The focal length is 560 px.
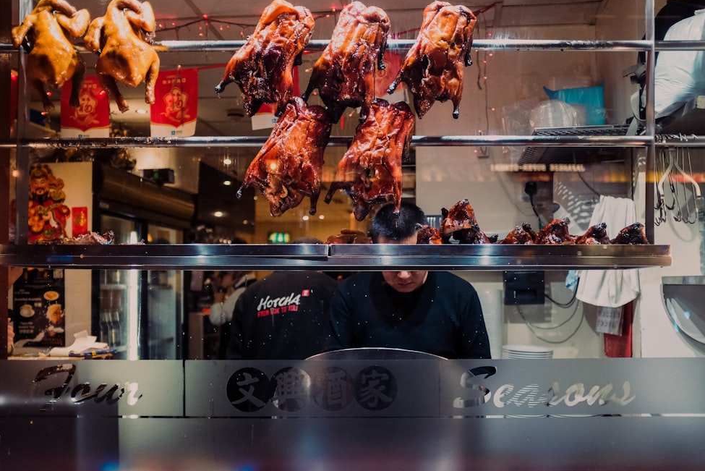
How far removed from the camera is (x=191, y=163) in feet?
13.1

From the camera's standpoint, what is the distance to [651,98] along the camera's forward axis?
2.15m

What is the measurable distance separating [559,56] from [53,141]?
9.89 ft

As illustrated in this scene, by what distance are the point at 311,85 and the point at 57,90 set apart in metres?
2.12

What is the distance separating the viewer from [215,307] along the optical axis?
11.1ft

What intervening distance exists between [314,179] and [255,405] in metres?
1.05

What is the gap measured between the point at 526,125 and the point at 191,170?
2.29 m

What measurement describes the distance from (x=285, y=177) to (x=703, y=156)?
8.39 feet

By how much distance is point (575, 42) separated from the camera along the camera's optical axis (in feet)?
7.04

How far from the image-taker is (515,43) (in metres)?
2.10

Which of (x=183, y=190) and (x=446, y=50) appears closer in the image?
(x=446, y=50)

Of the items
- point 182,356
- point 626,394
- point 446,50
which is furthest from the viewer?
point 182,356

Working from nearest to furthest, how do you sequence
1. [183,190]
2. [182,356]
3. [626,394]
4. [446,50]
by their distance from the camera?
1. [446,50]
2. [626,394]
3. [182,356]
4. [183,190]

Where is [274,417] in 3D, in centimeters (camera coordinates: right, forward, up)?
(-33, 238, -77)

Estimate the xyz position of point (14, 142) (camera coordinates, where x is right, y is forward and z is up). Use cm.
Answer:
(-137, 226, 38)

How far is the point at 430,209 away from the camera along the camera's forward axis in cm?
352

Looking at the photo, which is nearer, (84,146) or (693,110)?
(84,146)

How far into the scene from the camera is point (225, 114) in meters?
3.54

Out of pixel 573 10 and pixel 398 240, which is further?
pixel 573 10

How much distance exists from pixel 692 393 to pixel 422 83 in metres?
1.68

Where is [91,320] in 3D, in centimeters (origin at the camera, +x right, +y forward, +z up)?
(-154, 329, -50)

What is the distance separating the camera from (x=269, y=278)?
10.6 feet

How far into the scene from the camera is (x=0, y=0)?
2665mm
